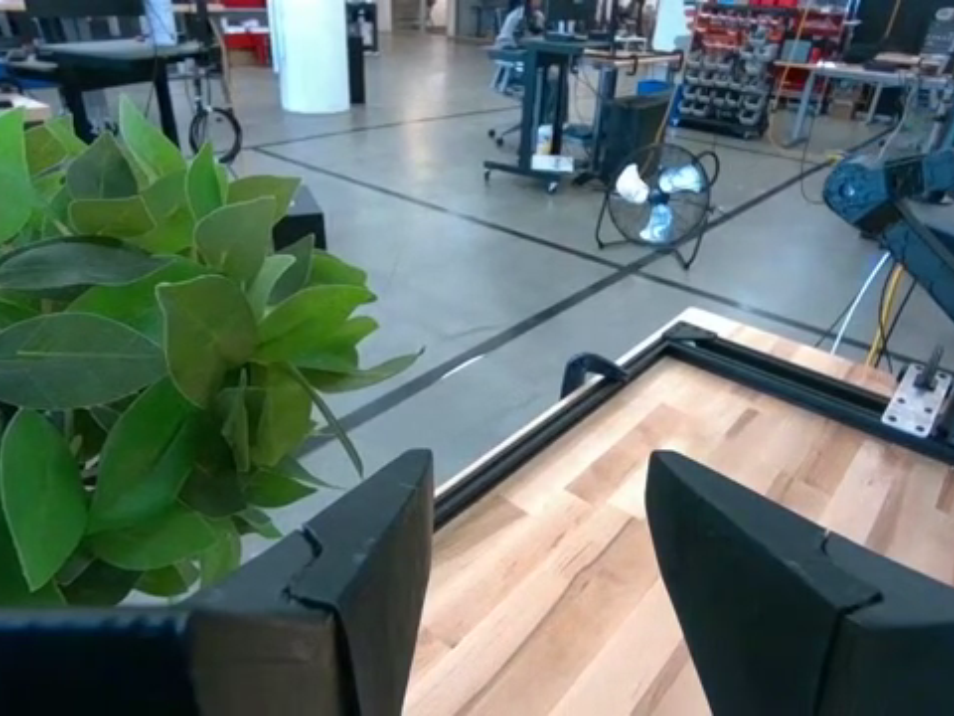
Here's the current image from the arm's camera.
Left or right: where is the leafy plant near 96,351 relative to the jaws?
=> left
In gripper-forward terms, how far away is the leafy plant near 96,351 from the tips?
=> roughly 3.7 centimetres
